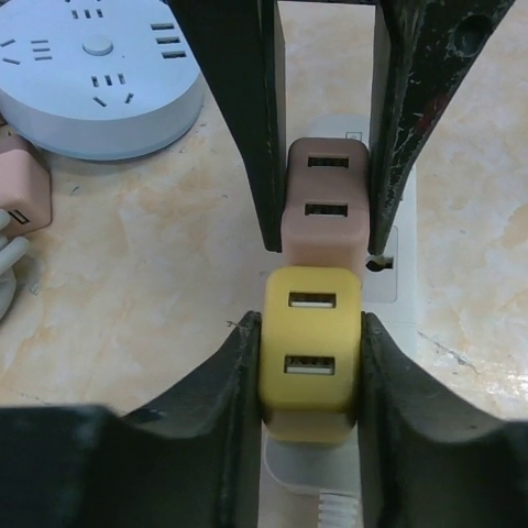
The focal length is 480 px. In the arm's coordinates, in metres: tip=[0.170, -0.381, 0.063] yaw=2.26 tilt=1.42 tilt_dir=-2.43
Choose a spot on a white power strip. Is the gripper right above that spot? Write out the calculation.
White power strip: at (315, 470)
Going straight down, the gripper lands at: (311, 325)
Offset right in the image ≈ -0.004 m
Offset up in the image ≈ -0.037 m
Image right, in the arm's axes = (cos(yaw), sin(yaw)) = (cos(2.26), sin(2.26)) = (-0.636, 0.772)
Image up, in the arm's axes = (-sin(yaw), cos(yaw)) = (-0.772, -0.636)
Move = offset right · image right + offset up · image up = -0.004 · (-0.636, 0.772) + (-0.037) · (-0.772, -0.636) = (0.031, 0.020) m
Target = tip + move = (0.170, -0.381) + (0.031, 0.020) = (0.201, -0.361) m
Length of the move = √(0.031² + 0.020²) = 0.037 m
Lined up (within 0.02 m)? 0.037 ≥ 0.02, so no
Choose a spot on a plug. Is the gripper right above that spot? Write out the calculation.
Plug: at (325, 220)
Going straight down, the gripper lands at: (311, 325)
Offset right in the image ≈ 0.008 m
Offset up in the image ≈ 0.018 m
Image right, in the arm's axes = (cos(yaw), sin(yaw)) = (cos(2.26), sin(2.26)) = (-0.636, 0.772)
Image up, in the arm's axes = (-sin(yaw), cos(yaw)) = (-0.772, -0.636)
Move = offset right · image right + offset up · image up = 0.008 · (-0.636, 0.772) + 0.018 · (-0.772, -0.636) = (-0.019, -0.005) m
Target = tip + move = (0.170, -0.381) + (-0.019, -0.005) = (0.151, -0.386) m
Length of the move = √((-0.019)² + (-0.005)²) = 0.01965 m
Lined up (within 0.02 m)? 0.01965 < 0.02, so yes
